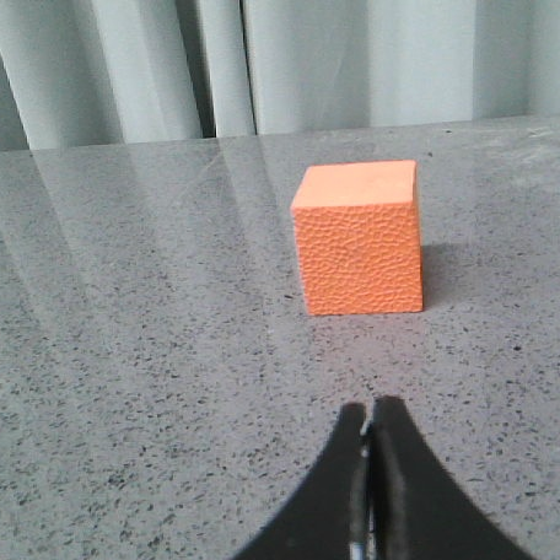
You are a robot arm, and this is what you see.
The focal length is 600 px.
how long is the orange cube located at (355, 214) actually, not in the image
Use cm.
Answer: 8.2 cm
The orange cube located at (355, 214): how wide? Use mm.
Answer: 58 mm
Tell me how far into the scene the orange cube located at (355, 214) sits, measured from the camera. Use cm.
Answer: 27.8 cm
